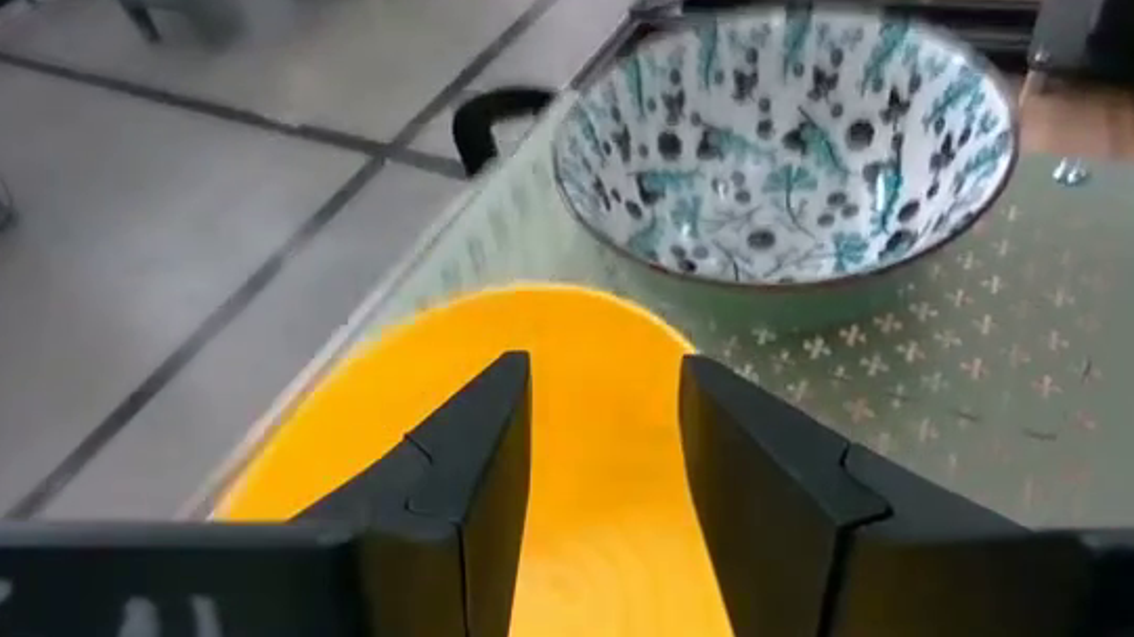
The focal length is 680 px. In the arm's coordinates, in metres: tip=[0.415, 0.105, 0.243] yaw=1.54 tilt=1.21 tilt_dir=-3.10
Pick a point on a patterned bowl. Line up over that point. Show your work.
Patterned bowl: pixel (784, 149)
Going straight down, the gripper lands at: (666, 611)
Gap right in the picture ~ 0.062 m
Gap up in the picture ~ 0.136 m
Picture right, in the arm's axes = (cos(yaw), sin(yaw)) = (cos(1.54), sin(1.54)) = (0.031, 1.000)
Picture up, in the arm's axes = (-sin(yaw), cos(yaw)) = (-1.000, 0.031)
Move = gap right * picture right + gap up * picture up = 0.062 * (0.031, 1.000) + 0.136 * (-1.000, 0.031) = (-0.134, 0.066) m
Goal = tip + move = (0.415, 0.105) + (-0.134, 0.066) = (0.281, 0.171) m
Length of the move = sqrt((-0.134)**2 + 0.066**2) = 0.149 m
Already lined up (within 0.02 m)? 0.149 >= 0.02, so no
